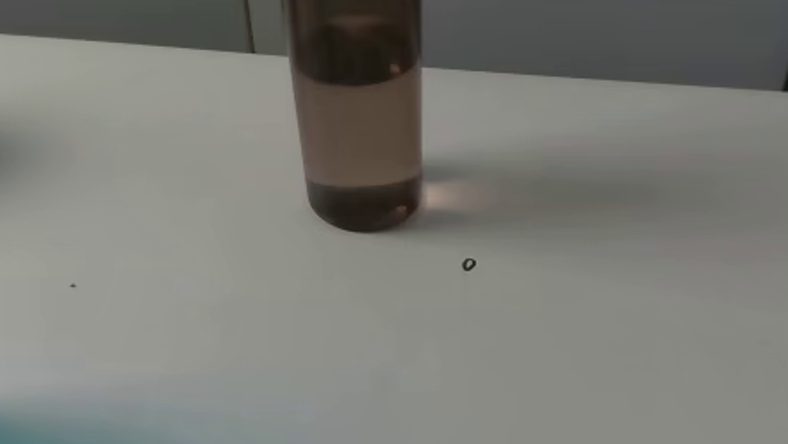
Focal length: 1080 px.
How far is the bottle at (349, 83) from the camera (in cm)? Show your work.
Real size ≈ 5.9 cm
Edges: (294, 84), (419, 83)
Apparent size = √((419 - 294)² + (84 - 83)²) = 125 px
Depth = focal length · real size / apparent size = 1080 · 5.9 / 125 = 51.0 cm
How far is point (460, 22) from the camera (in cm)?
79.4
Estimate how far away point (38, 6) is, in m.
0.837
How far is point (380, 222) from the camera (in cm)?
57.3
